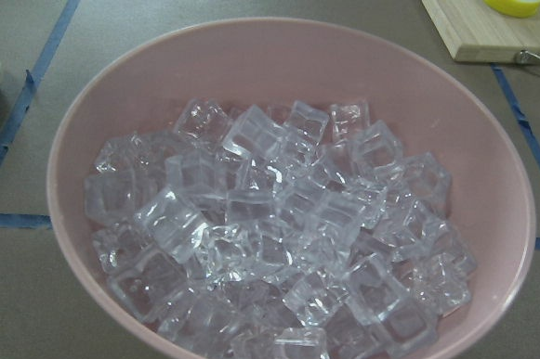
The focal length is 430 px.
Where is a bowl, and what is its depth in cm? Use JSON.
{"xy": [246, 60], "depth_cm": 24.7}
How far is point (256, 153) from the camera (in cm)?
23.4
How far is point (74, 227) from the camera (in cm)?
16.2
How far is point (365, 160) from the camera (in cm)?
23.9
